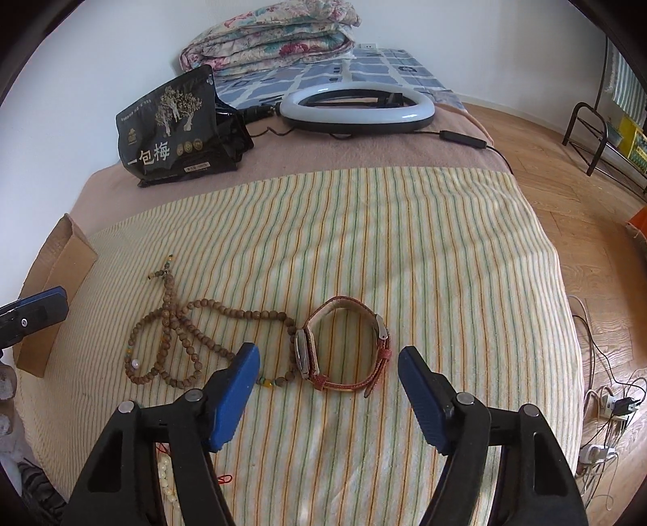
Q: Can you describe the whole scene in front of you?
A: You are looking over a bed with a striped cover, where a beaded strand and a watch with a reddish-brown strap lie between your gripper's fingers. Farther back are a black package, a white ring-shaped object and a folded floral quilt. A wooden floor with cables and a power strip is on the right.
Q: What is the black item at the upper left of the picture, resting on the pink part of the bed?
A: It is a black bag or package with a pale tree design and Chinese characters on it.
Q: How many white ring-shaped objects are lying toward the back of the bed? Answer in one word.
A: One
Q: Please report the distance between the lens and the wristwatch at x=344, y=348. Give it in m.
A: Roughly 0.159 m
